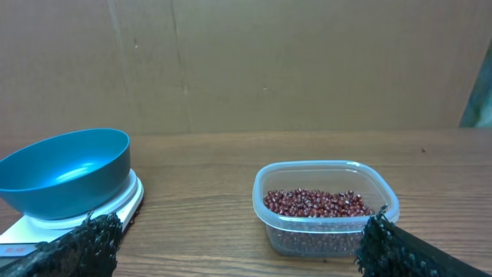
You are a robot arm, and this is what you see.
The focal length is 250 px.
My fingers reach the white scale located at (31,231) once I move eleven inches to the left, seven inches down and seven inches forward.
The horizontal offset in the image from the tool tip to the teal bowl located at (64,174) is twelve inches to the left.
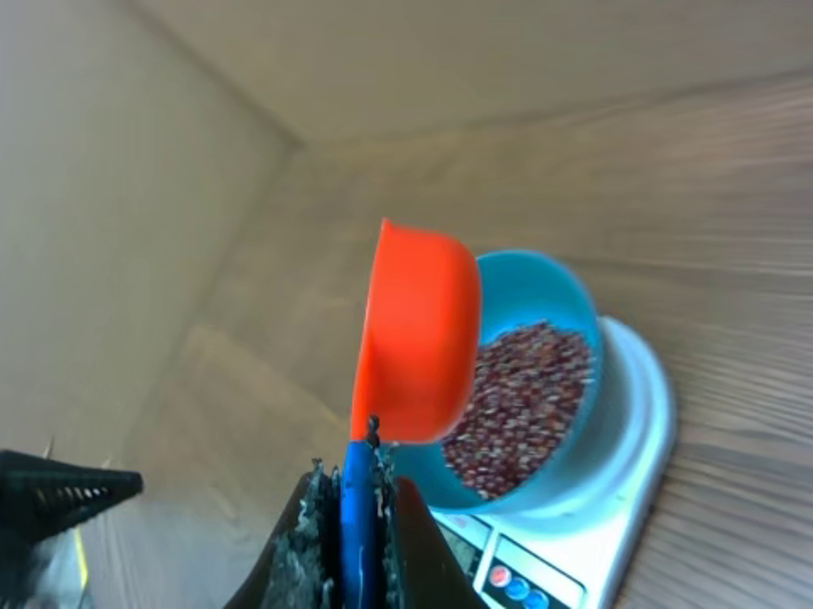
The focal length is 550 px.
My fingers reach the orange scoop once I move zero inches to the right, zero inches up and two inches forward.
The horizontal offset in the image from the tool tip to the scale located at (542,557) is four inches to the right.
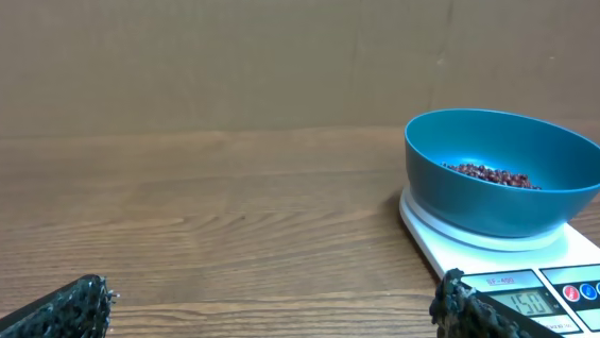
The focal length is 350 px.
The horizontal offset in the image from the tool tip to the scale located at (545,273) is nine inches to the right.
